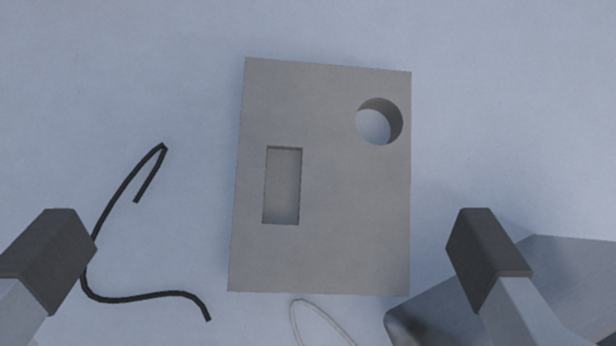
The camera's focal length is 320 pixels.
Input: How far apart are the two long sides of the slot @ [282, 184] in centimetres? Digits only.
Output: 2.3
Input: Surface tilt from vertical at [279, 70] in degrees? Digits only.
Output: 90
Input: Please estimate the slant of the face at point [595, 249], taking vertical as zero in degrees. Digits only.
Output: 0
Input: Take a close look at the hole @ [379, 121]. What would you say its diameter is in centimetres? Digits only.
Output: 3.3
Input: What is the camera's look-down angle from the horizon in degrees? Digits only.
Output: 81
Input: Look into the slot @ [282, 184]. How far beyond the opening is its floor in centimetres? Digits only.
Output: 1.2
